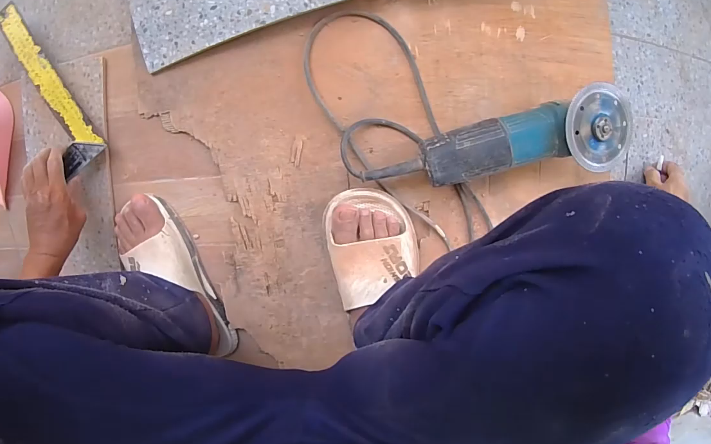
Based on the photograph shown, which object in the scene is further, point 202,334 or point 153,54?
point 202,334

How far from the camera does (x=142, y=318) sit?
348mm

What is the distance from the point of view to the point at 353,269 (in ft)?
1.592

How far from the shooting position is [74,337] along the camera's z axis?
21.7 cm

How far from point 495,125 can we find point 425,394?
31.4 centimetres

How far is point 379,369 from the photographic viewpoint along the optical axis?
30.4 centimetres

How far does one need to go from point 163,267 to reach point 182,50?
28.8cm

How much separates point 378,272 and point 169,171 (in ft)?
1.030

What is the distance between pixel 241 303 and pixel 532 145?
45.2 cm

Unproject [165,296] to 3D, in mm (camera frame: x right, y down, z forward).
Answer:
(-233, 92, 444)

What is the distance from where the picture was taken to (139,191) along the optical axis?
51.3cm

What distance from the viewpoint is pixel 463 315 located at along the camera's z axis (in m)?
0.221

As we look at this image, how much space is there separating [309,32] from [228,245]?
1.007 ft

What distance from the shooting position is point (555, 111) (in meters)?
0.410

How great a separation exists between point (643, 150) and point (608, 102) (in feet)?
0.611

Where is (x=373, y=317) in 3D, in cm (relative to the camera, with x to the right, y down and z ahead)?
(2.2, 11.0, 44.6)

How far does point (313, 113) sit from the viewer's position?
47.1 cm

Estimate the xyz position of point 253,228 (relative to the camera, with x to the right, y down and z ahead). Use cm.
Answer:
(-13.8, 0.9, 52.8)

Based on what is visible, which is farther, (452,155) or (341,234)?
(341,234)

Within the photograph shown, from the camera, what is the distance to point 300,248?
538mm

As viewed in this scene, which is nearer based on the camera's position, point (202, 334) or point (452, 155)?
point (452, 155)
